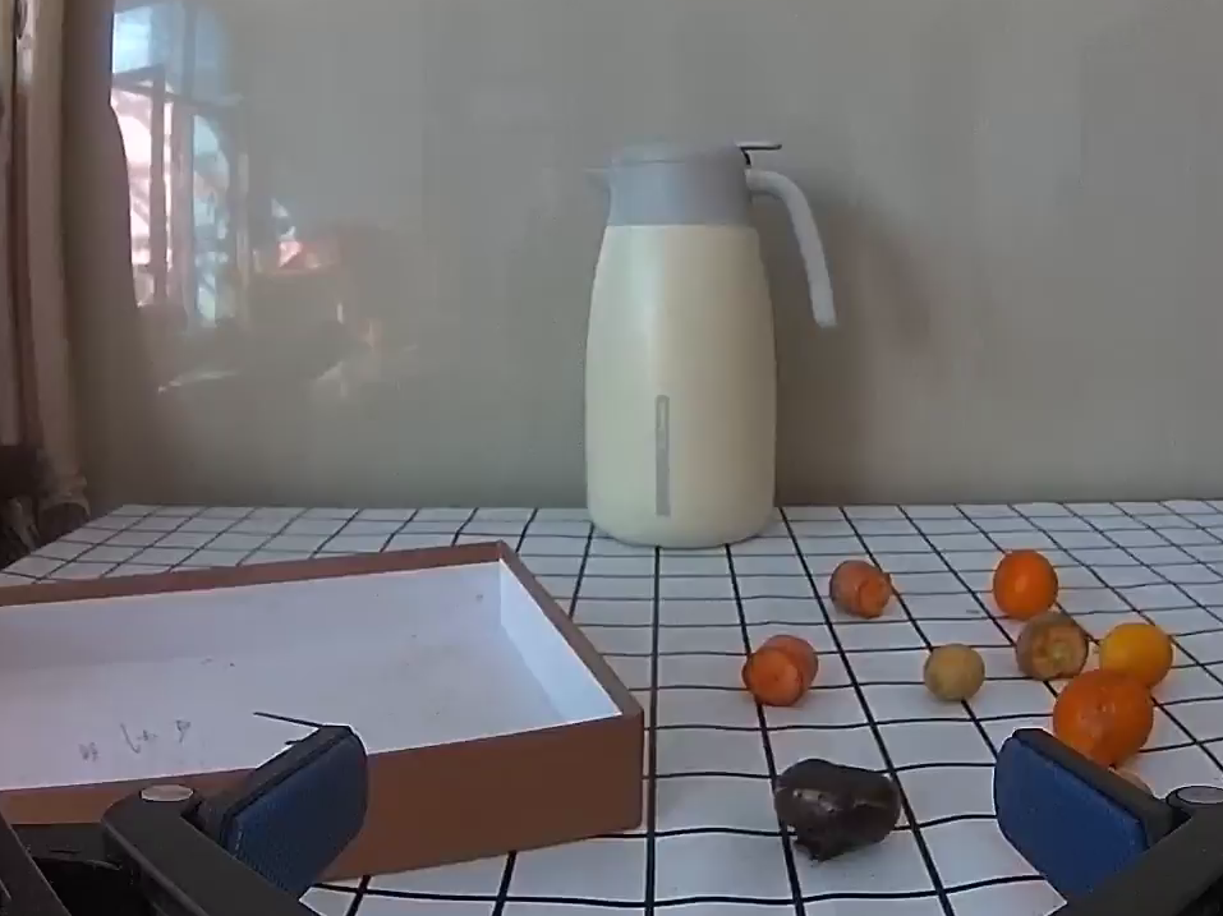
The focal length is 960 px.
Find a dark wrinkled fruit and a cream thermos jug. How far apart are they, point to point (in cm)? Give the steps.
Dark wrinkled fruit: pixel (837, 808), depth ~ 30.2 cm
Cream thermos jug: pixel (681, 353), depth ~ 62.2 cm
Offset across the image ~ 20.7 cm
Depth offset = 62.2 - 30.2 = 32.0 cm
Distance = sqrt(offset across the image**2 + depth offset**2) = sqrt(20.7**2 + 32.0**2) = 38.1 cm
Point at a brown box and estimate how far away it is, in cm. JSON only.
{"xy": [56, 698], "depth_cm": 38.9}
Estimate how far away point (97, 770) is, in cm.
33.6
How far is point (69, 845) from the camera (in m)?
0.080
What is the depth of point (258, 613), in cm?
45.9
